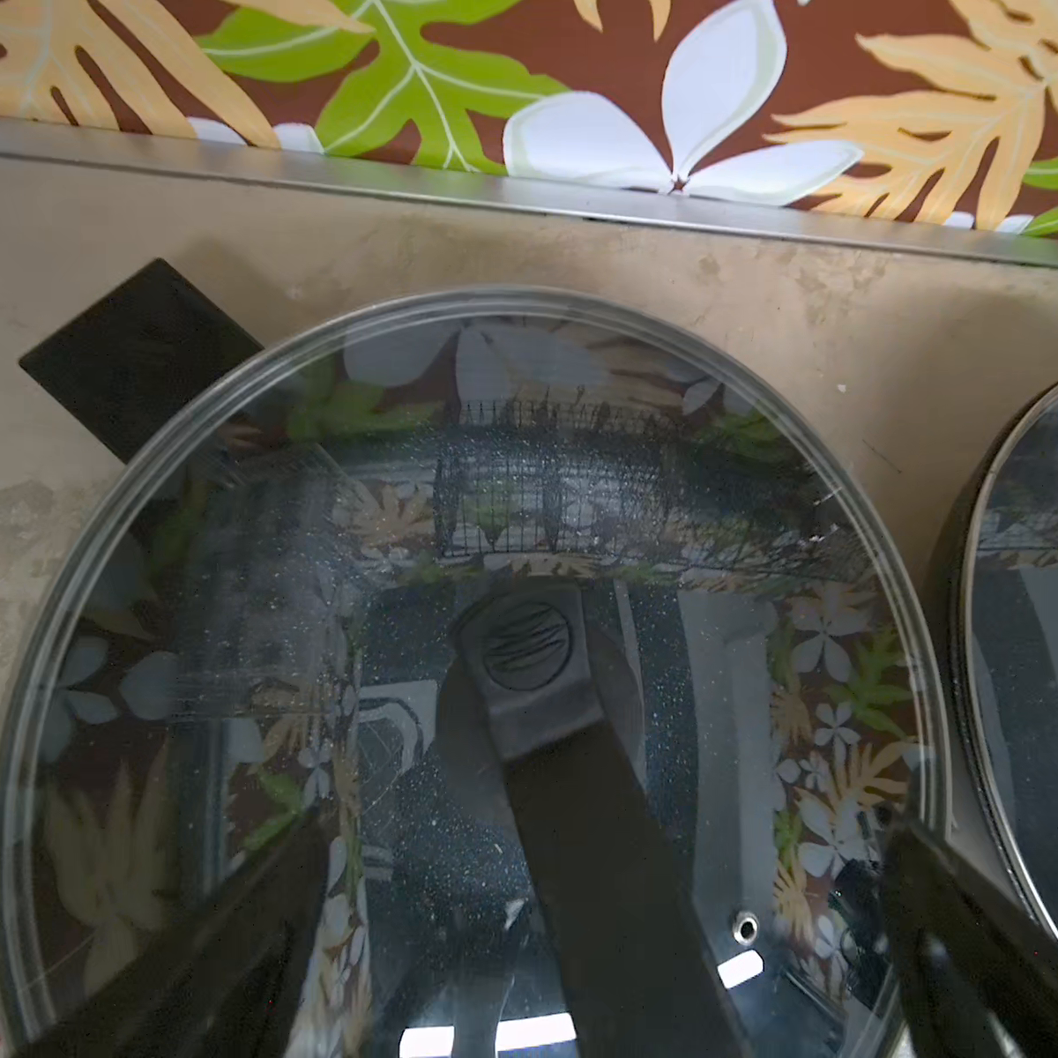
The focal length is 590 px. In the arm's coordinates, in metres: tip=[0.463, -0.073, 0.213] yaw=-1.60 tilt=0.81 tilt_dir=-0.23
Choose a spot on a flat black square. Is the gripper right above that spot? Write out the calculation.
Flat black square: at (137, 356)
Spot straight below the gripper: (568, 812)
Error right in the image ≈ -0.172 m
Error up in the image ≈ 0.157 m
Image right, in the arm's axes = (cos(yaw), sin(yaw)) = (cos(-1.60), sin(-1.60)) = (-0.029, -1.000)
Image up, in the arm's axes = (-sin(yaw), cos(yaw)) = (1.000, -0.029)
Move = error right × image right + error up × image up = -0.172 × (-0.029, -1.000) + 0.157 × (1.000, -0.029) = (0.162, 0.167) m
Target = tip + move = (0.463, -0.073) + (0.162, 0.167) = (0.625, 0.094) m
Length of the move = √(0.162² + 0.167²) = 0.233 m
Lined up (within 0.02 m)? 0.233 ≥ 0.02, so no
